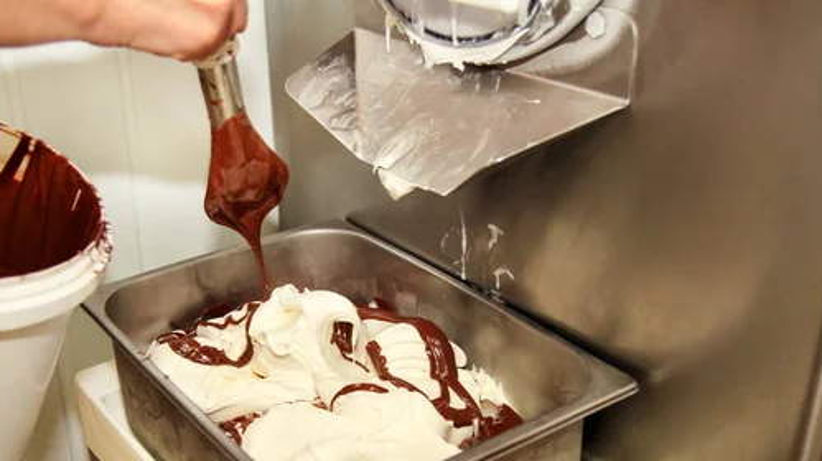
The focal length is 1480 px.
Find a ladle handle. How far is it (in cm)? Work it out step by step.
Pixel: (221, 84)
Edge pixels: (218, 127), (226, 41)
Size in pixels = sqrt((226 - 218)^2 + (127 - 41)^2) = 86 px
Real size ≈ 7.1 cm
Depth = focal length * real size / size in pixels = 1480 * 7.1 / 86 = 122.2 cm
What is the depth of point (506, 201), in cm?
121.3
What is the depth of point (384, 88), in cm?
124.9
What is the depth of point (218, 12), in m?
1.139
